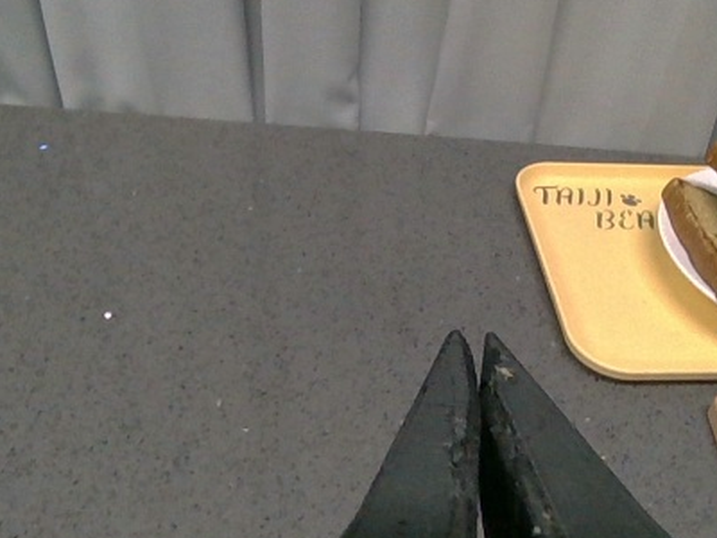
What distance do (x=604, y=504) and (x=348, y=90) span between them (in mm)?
580

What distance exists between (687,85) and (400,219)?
10.89 inches

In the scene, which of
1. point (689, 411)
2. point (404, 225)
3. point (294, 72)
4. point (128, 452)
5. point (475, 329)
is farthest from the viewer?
point (294, 72)

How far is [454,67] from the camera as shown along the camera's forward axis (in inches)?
23.19

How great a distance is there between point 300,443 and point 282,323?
9.2cm

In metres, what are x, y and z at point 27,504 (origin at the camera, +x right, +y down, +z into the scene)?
(-0.155, 0.110, 0.350)

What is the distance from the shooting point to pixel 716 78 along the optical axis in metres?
0.58

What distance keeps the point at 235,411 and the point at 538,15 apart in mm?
384

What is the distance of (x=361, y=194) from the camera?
565 mm

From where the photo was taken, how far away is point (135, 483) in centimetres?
36.0

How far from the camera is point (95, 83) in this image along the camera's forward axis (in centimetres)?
63.8

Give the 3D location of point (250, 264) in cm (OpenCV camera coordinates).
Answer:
(-7.3, -0.4, 49.5)

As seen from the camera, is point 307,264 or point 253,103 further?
point 253,103

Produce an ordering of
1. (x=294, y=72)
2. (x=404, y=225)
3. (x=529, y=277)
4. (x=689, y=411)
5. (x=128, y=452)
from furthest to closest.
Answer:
(x=294, y=72)
(x=404, y=225)
(x=529, y=277)
(x=689, y=411)
(x=128, y=452)

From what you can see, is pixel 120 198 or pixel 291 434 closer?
pixel 291 434

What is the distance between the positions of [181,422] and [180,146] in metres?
0.30

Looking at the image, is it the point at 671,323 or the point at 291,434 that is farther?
the point at 671,323

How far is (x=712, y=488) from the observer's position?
0.36 metres

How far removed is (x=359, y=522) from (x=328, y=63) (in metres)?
0.57

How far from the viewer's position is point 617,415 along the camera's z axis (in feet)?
1.32

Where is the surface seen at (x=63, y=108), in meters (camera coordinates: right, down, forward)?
(-0.271, -0.148, 0.663)

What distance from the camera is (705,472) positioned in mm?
371

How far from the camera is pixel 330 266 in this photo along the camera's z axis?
1.626ft
